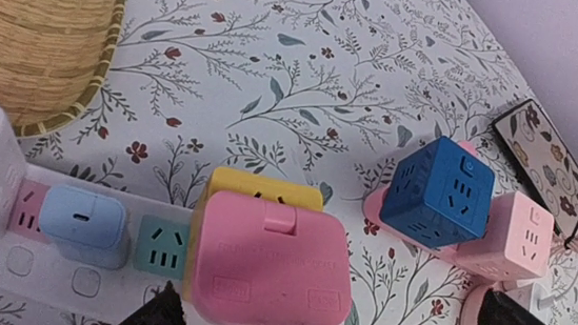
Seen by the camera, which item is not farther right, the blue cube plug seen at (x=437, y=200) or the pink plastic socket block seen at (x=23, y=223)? the pink plastic socket block
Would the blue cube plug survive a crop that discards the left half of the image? yes
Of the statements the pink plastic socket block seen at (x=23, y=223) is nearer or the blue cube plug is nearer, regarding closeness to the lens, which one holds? the pink plastic socket block is nearer
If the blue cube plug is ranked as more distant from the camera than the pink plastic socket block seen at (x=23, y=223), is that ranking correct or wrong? correct
